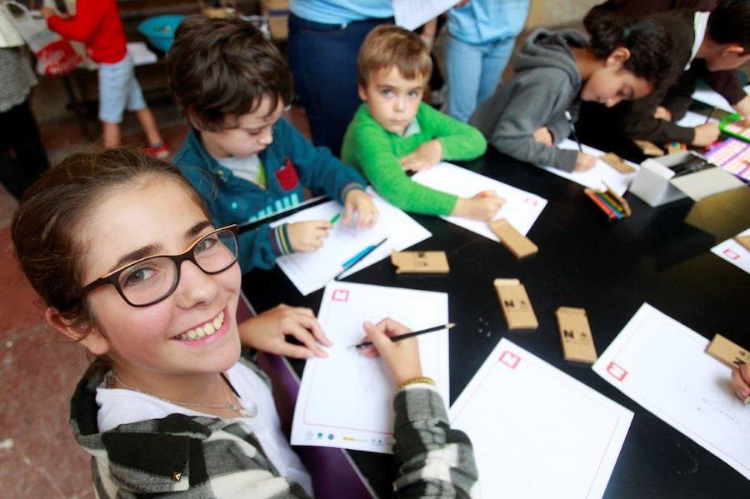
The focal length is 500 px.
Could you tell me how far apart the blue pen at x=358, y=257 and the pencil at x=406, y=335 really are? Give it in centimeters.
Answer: 18.1 cm
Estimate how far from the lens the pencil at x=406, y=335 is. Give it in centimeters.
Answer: 63.5 cm
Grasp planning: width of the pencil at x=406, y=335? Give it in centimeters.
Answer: 0.7 cm
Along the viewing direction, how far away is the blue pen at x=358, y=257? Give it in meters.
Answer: 0.775 m
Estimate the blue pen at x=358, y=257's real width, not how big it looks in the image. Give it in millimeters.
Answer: 12 mm
